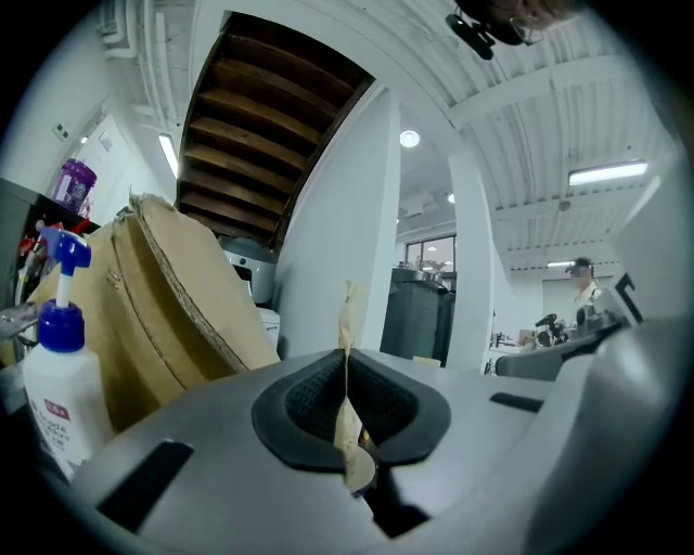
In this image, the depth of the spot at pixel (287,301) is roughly 1.30 m.
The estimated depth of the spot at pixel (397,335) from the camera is 0.74 m.
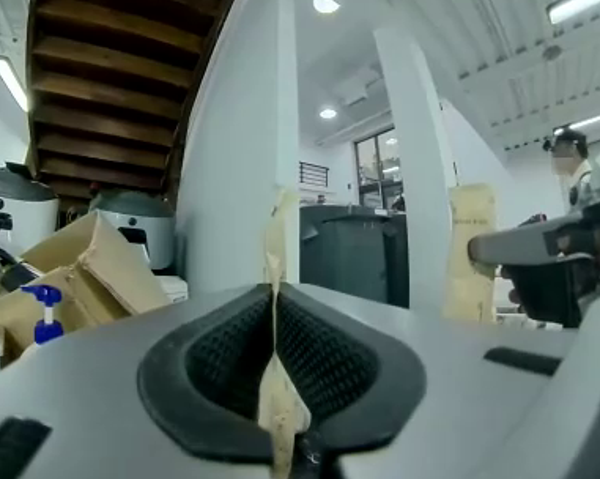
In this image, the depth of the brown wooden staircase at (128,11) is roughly 0.78 m.
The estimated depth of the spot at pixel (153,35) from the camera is 0.92 m.
